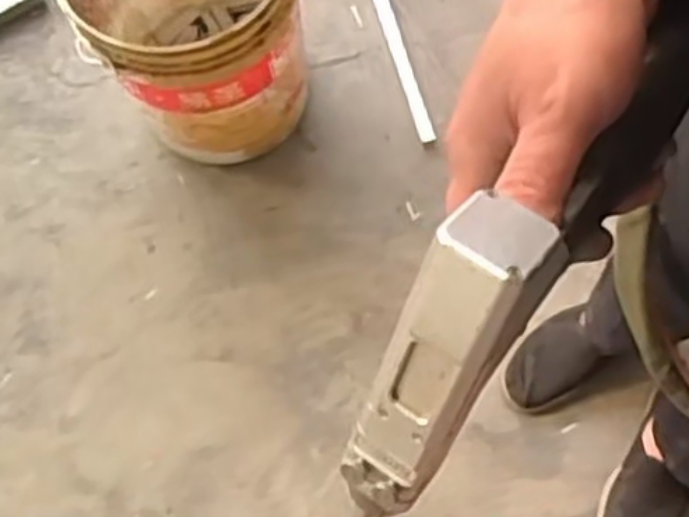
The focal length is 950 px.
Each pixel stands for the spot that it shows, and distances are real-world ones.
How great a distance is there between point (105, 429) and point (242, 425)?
19.0 cm

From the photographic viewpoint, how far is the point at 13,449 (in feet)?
4.43

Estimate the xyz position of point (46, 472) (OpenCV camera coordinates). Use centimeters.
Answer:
(-40.7, 29.8, 134.2)

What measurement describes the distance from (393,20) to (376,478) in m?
1.25

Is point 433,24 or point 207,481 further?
point 433,24

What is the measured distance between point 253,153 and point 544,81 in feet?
3.76

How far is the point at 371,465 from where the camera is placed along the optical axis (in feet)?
1.21

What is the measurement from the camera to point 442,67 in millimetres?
1495

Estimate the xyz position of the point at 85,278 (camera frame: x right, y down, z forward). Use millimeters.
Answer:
(-376, 31, 1433)

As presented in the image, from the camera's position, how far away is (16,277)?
1.44m

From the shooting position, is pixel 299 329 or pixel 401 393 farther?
pixel 299 329

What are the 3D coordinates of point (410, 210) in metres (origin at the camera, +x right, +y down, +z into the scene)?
(0.102, -0.072, 1.422)

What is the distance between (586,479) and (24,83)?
104.6 centimetres

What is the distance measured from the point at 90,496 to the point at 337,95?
692 mm

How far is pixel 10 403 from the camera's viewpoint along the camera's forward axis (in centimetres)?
137.8

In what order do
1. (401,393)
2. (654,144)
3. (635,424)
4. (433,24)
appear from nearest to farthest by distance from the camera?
(401,393), (654,144), (635,424), (433,24)

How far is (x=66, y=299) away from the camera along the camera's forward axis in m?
1.43

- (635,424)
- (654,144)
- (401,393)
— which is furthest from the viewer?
(635,424)

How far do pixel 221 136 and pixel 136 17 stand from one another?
0.26 meters

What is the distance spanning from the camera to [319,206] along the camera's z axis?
4.674 ft

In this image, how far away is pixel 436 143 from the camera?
1.43 metres

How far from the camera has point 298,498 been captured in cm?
131.9
